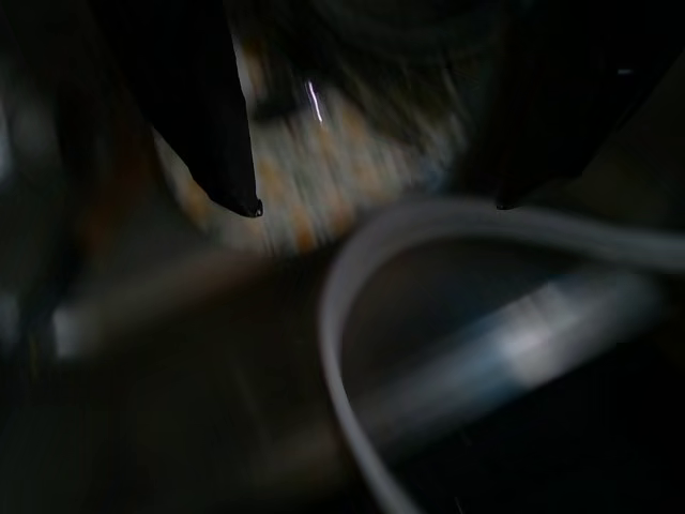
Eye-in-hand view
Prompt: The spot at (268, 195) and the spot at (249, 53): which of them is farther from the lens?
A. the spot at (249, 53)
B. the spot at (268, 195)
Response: B

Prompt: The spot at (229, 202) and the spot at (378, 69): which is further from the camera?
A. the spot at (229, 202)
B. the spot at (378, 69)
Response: B

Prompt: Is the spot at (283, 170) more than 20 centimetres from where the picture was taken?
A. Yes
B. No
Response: A

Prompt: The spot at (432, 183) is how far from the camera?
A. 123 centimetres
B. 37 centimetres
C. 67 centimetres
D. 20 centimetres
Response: B

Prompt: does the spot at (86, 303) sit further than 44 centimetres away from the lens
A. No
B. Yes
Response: A

